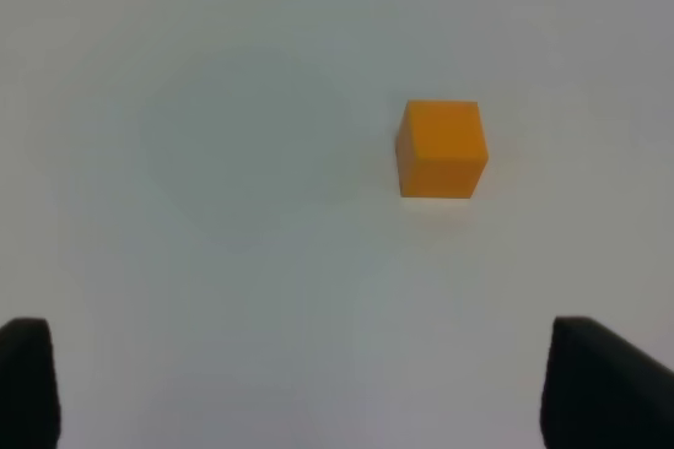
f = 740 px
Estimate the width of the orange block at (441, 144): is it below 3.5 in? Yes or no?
Yes.

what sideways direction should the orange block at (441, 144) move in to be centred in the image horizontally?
left

